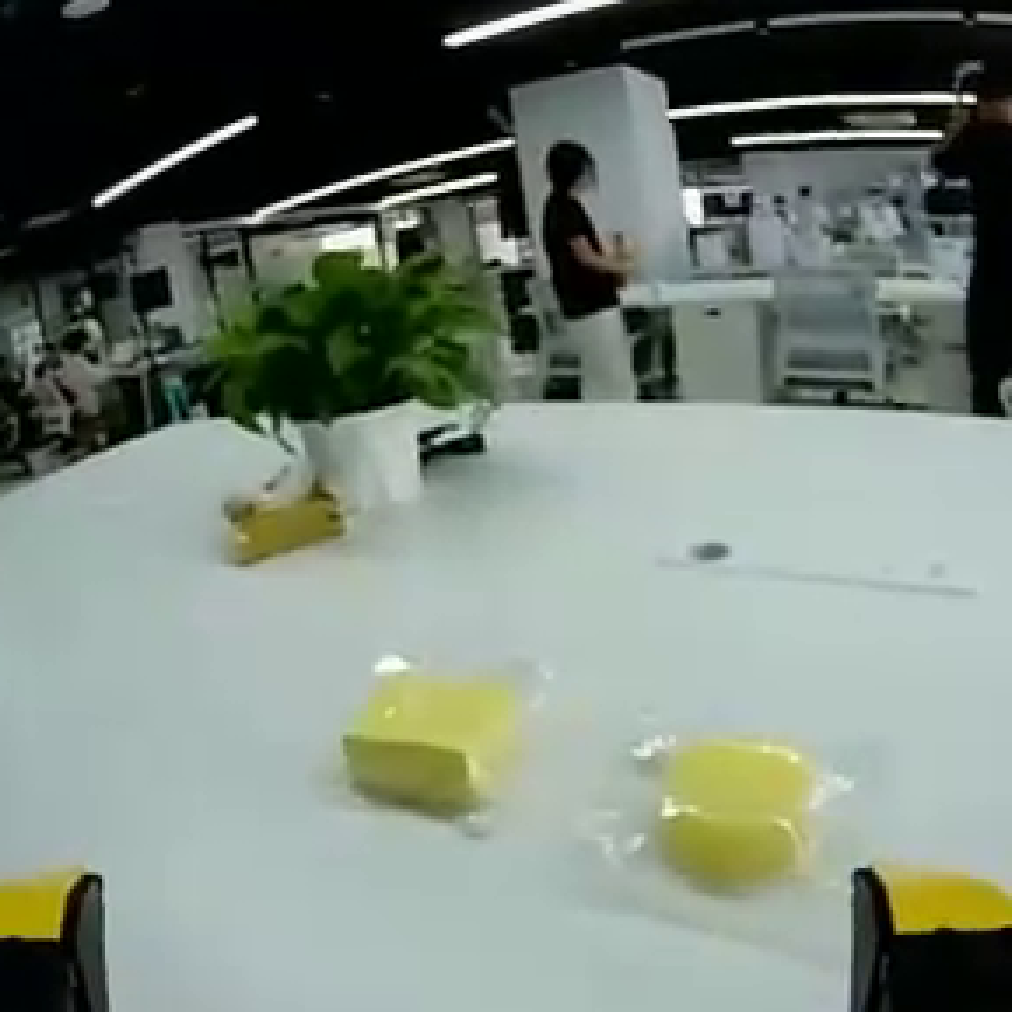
Which one is the better candidate to be covered up by placing the other over it, the plant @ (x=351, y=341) or the soft yellow block @ (x=428, y=744)?

the soft yellow block

Sorting by position in the frame with the lowest in the image listed first, which of the soft yellow block @ (x=428, y=744) or the plant comes first?

the soft yellow block

If this photo were cropped to just its right half, would most of the plant survive the crop?

no

If a gripper carried one of them right in front of its camera, which would leave more of the scene visible, the plant or the soft yellow block @ (x=428, y=744)?

the soft yellow block

Moving the plant and the soft yellow block @ (x=428, y=744) only sideways so that one eclipses the other as seen from the camera, which does the eclipsing, the soft yellow block @ (x=428, y=744) or the plant?

the soft yellow block

Were both items moved onto the same ray from the camera without changing their distances, which would be the occluder, the plant or the soft yellow block @ (x=428, y=744)?

the soft yellow block

